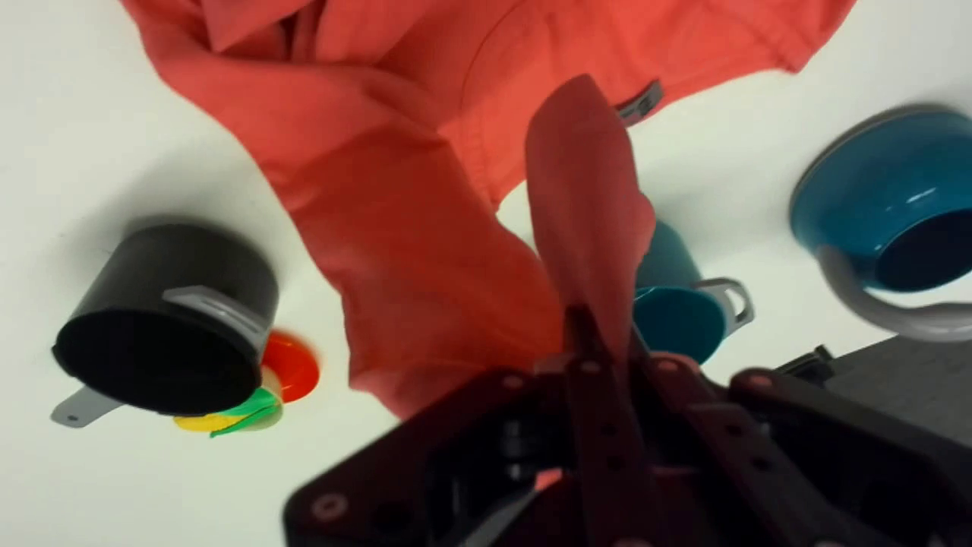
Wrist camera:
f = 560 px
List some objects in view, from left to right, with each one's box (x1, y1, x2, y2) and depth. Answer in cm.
yellow green plastic toy: [173, 367, 283, 438]; 45.6 cm
teal cup: [633, 222, 755, 365]; 38.3 cm
blue toy kettle: [790, 106, 972, 342]; 34.7 cm

